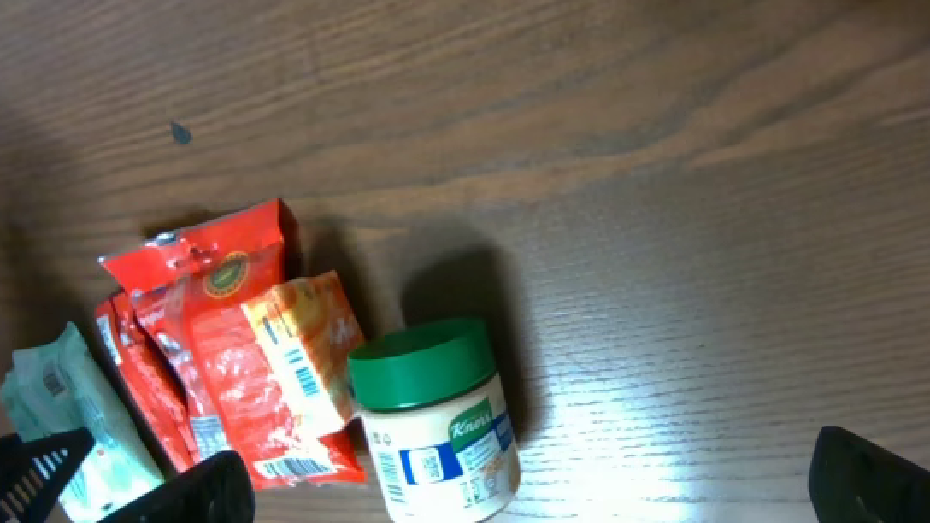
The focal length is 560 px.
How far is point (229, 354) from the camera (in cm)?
28.6
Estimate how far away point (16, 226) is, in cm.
36.3
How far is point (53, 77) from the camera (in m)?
0.330
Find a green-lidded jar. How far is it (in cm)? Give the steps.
Location: (424, 371)
Edge pixels: (370, 445), (505, 409)
Size in pixels = sqrt((505 - 370)^2 + (445 - 409)^2) = 140 px
Actual size: about 6.2 cm
Depth = focal length * actual size / size in pixels = 560 * 6.2 / 140 = 24.8 cm
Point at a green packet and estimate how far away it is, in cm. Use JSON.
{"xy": [60, 399], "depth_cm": 35.6}
